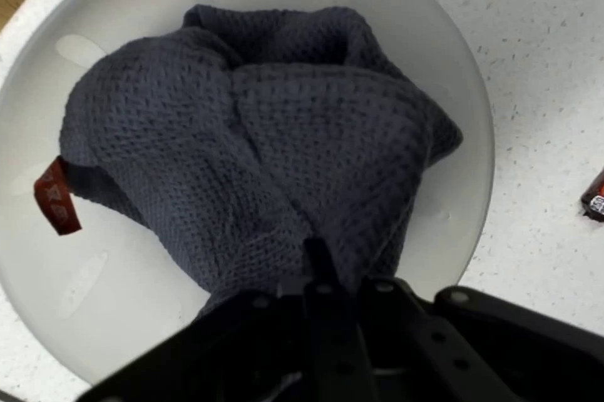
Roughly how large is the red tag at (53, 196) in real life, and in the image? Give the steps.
Real size ≈ 2.8 cm
Edges: (47, 169), (63, 234)
Size in the image = √((63 - 47)² + (234 - 169)²) = 67 px
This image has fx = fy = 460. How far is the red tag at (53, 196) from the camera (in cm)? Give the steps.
Depth = focal length × real size / size in the image = 460 × 2.8 / 67 = 19.2 cm
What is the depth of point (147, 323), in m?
0.26
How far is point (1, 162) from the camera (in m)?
0.16
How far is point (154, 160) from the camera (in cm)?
19.2
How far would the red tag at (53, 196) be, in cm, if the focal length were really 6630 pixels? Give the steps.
Depth = focal length × real size / size in the image = 6630 × 2.8 / 67 = 277.1 cm
